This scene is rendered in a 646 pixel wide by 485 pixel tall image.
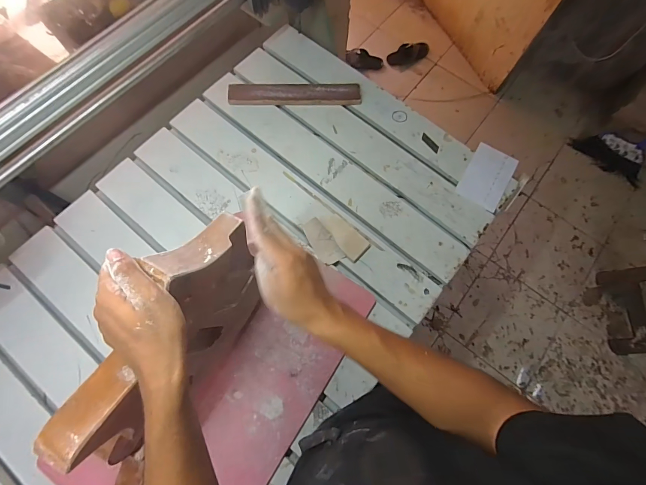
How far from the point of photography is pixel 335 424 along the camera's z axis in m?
0.491

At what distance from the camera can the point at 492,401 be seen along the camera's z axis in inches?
13.15

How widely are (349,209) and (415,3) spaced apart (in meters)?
1.785

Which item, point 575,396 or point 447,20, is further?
point 447,20

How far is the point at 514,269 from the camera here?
1.481 metres

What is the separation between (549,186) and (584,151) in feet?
0.795

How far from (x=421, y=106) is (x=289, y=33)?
3.747ft

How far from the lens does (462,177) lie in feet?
2.402

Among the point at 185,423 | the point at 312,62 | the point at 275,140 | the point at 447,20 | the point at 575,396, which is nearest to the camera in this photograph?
the point at 185,423

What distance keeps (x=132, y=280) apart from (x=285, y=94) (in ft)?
1.970

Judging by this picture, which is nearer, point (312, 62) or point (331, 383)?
point (331, 383)

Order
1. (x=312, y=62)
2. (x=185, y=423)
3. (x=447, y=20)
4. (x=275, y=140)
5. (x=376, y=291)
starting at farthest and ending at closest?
(x=447, y=20) → (x=312, y=62) → (x=275, y=140) → (x=376, y=291) → (x=185, y=423)

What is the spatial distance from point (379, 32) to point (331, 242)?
1703 mm

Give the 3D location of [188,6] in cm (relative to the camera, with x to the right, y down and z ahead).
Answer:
(-25.0, -43.8, 61.4)

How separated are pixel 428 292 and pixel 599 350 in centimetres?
126.2

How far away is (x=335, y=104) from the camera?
0.770 m

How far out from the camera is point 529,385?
1.341 m

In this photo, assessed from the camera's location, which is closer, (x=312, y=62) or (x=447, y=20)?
(x=312, y=62)

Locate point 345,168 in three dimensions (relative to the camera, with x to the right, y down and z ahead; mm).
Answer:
(51, -163, 727)

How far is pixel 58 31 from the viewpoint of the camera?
0.811 m

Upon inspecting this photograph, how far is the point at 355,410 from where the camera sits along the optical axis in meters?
0.533

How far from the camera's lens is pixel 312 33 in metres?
0.770

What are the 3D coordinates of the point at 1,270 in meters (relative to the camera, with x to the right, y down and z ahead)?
(-0.610, 0.053, 0.626)
